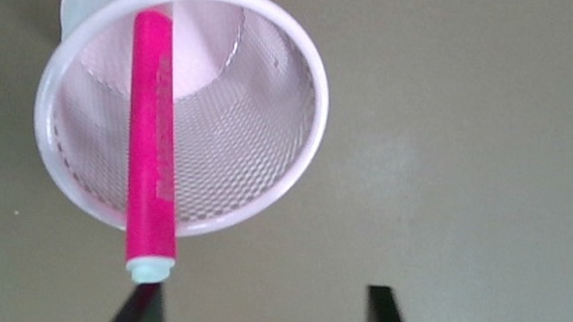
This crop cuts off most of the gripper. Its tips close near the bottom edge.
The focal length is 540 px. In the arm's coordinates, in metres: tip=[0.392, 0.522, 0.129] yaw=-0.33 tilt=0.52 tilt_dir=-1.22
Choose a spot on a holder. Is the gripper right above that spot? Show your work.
Holder: pixel (260, 156)
Going straight down, the gripper lands at: (235, 227)
Offset right in the image ≈ 0.017 m
Offset up in the image ≈ 0.015 m
Image right, in the arm's axes = (cos(yaw), sin(yaw)) = (cos(-0.33), sin(-0.33)) = (0.946, -0.324)
Image up, in the arm's axes = (-sin(yaw), cos(yaw)) = (0.324, 0.946)
Move = offset right × image right + offset up × image up = 0.017 × (0.946, -0.324) + 0.015 × (0.324, 0.946) = (0.021, 0.009) m
Target = tip + move = (0.392, 0.522) + (0.021, 0.009) = (0.413, 0.531) m
Distance to move = √(0.021² + 0.009²) = 0.023 m
Lined up (within 0.02 m)? 0.023 ≥ 0.02, so no
